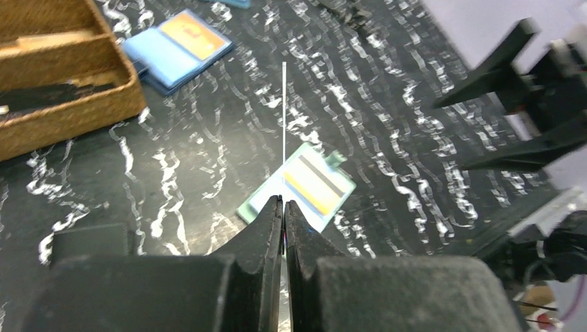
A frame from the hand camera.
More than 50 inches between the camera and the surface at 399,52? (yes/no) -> no
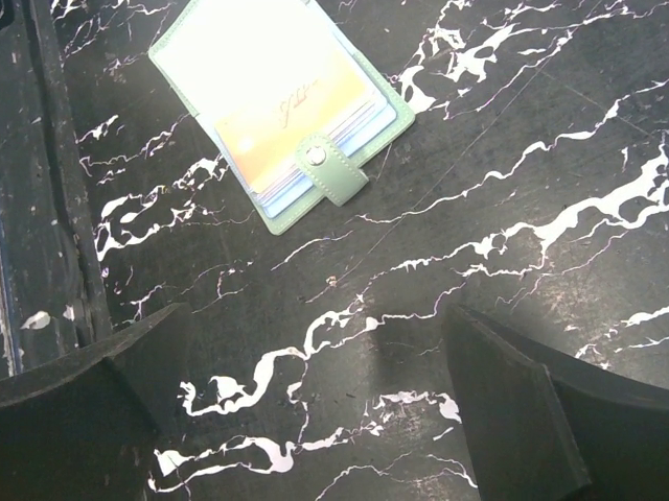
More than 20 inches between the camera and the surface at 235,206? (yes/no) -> no
